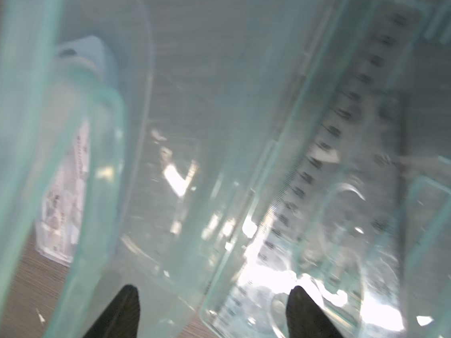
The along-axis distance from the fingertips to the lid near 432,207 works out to 0.053 meters.
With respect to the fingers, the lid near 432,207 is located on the right.
